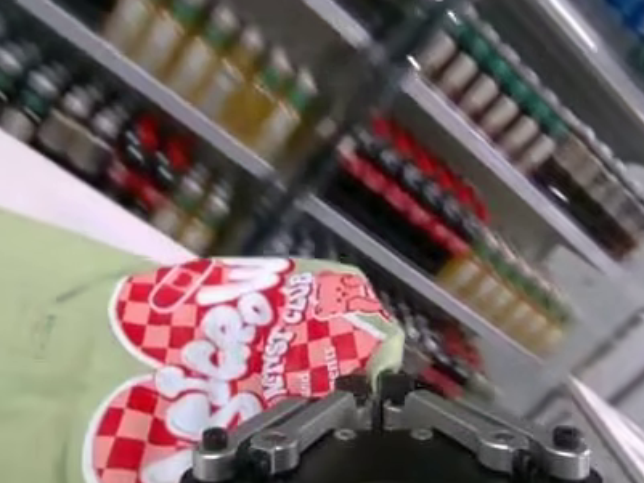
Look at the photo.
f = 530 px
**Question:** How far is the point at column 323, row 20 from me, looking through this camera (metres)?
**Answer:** ~1.384 metres

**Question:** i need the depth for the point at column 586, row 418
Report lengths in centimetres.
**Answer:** ~126.7 centimetres

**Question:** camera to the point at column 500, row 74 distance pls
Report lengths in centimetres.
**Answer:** ~123.9 centimetres

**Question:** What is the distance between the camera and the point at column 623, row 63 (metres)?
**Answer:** ~1.322 metres

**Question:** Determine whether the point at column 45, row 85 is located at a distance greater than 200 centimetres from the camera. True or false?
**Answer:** false

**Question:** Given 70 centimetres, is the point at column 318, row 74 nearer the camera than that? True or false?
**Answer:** false

